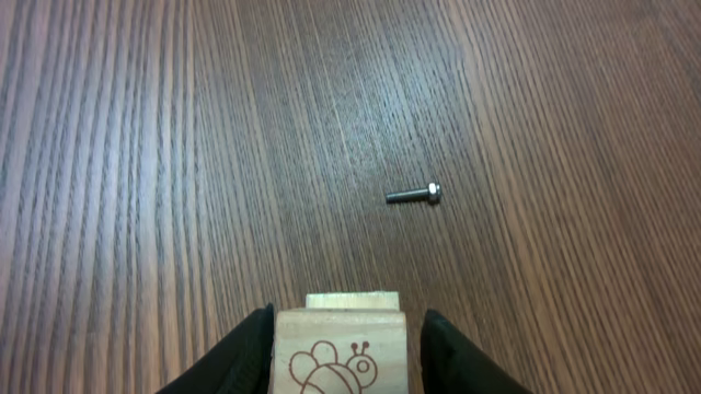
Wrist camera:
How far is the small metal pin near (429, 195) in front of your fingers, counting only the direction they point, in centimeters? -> 6.1 centimeters
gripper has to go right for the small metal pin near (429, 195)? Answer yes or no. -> Yes
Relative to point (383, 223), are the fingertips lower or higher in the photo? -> Lower
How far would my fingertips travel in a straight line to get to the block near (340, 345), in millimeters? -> 15 millimeters
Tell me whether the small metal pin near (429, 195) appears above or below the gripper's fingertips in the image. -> Above
